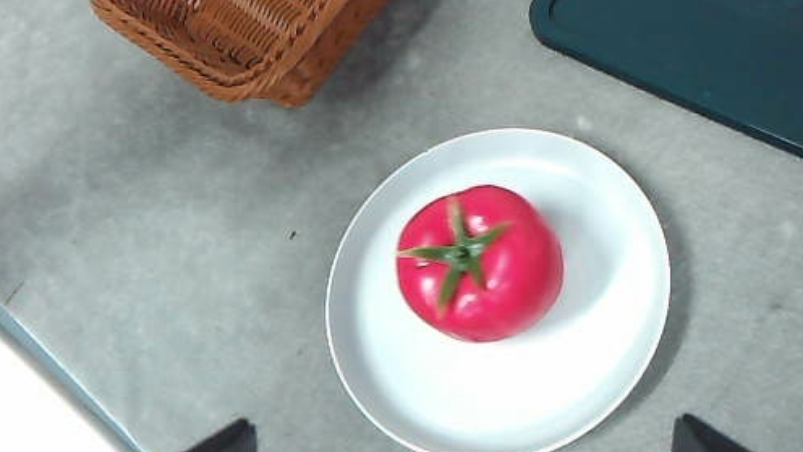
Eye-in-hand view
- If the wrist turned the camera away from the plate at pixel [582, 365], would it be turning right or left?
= left
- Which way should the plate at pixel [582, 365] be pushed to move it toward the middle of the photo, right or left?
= left
